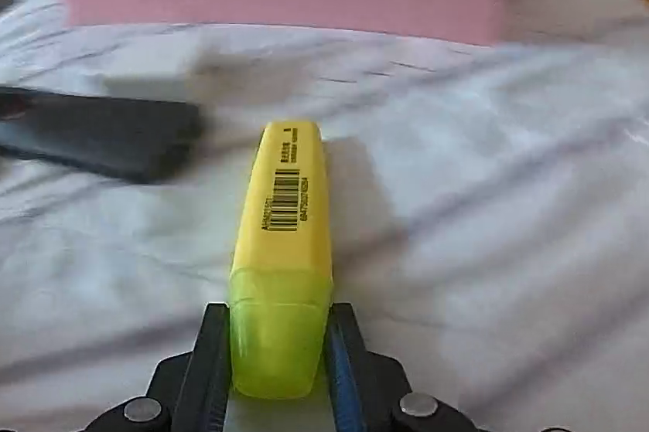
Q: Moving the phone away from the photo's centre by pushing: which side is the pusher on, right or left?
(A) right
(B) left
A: (A) right
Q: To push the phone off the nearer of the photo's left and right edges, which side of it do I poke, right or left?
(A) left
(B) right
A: (B) right
